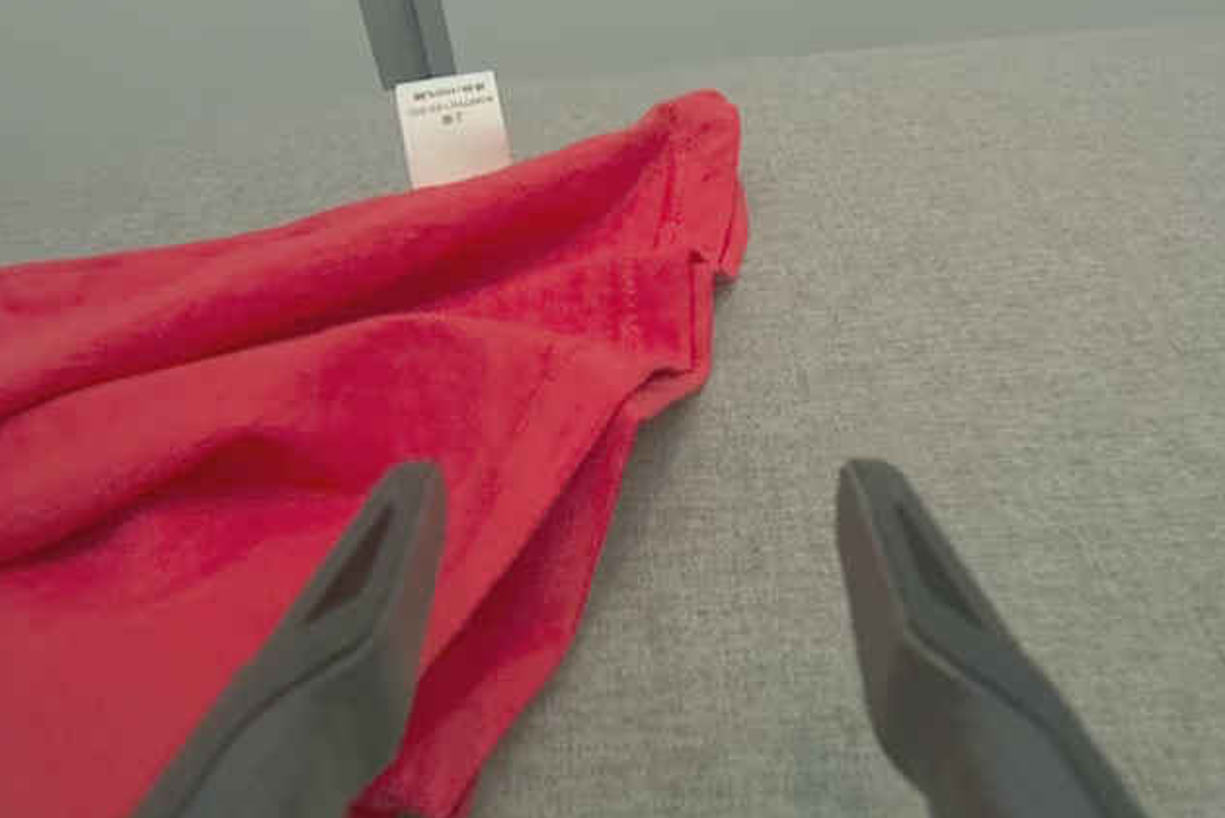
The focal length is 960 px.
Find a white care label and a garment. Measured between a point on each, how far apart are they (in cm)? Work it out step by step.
White care label: at (453, 129), depth ≈ 23.2 cm
Garment: at (28, 530), depth ≈ 15.1 cm
Gap in the image plane ≈ 10.1 cm
Depth gap = 23.2 − 15.1 = 8.1 cm
Total distance = √(gap in the image plane² + depth gap²) = √(10.1² + 8.1²) = 12.9 cm
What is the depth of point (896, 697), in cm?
8.1
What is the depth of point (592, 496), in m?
0.145
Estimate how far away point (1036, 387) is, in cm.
17.7
